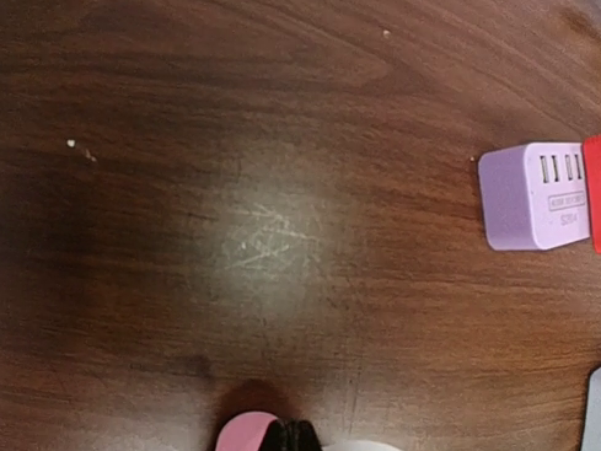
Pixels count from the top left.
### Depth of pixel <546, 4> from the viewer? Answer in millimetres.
Its depth is about 225mm.

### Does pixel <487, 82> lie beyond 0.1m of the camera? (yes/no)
yes

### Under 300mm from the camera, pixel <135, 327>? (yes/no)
yes

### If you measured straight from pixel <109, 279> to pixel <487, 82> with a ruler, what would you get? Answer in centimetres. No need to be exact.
Close to 20cm.

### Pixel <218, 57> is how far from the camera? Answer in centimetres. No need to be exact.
It's 15cm away.

